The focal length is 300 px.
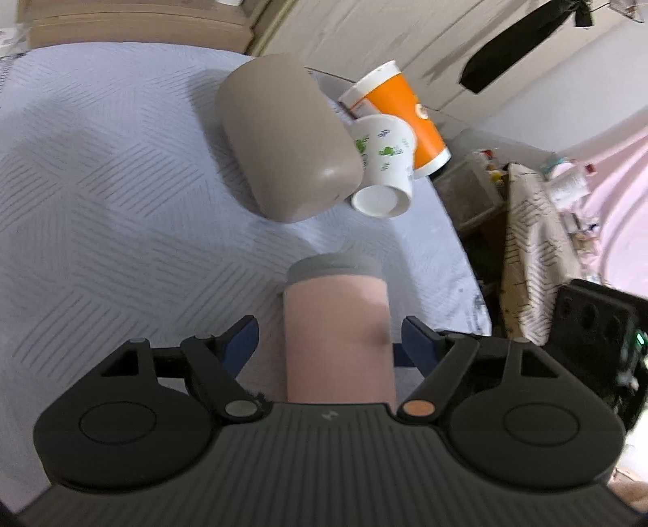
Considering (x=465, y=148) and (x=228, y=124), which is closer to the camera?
(x=228, y=124)

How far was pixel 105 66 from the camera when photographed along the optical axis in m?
0.163

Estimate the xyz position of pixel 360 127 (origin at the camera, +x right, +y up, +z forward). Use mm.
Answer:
(30, 114, 264)

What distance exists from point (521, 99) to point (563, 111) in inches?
8.49

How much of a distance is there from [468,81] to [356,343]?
2.686ft

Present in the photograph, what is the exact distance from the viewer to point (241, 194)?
0.204 m

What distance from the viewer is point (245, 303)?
0.176 m

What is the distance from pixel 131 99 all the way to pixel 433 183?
107.9cm

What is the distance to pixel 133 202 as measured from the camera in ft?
0.502

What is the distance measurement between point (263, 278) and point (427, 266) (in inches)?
7.45

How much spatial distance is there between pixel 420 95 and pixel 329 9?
0.512 meters

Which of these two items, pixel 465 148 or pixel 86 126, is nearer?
pixel 86 126

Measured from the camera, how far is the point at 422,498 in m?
0.034

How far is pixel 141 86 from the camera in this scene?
181 mm

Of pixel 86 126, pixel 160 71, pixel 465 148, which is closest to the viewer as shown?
pixel 86 126

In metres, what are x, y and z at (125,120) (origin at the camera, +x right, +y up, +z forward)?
(-0.144, 0.092, 0.165)

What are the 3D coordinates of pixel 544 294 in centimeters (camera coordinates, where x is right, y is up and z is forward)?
(54.4, -11.3, 61.0)

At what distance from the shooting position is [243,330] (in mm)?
122

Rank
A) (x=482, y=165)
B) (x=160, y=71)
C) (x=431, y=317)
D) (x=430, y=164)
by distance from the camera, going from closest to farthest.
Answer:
(x=160, y=71) < (x=431, y=317) < (x=430, y=164) < (x=482, y=165)

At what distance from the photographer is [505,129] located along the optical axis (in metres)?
1.150

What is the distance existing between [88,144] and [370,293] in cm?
20.0

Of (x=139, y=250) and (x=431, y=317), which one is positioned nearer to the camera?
(x=139, y=250)

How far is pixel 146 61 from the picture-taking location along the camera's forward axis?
190 mm
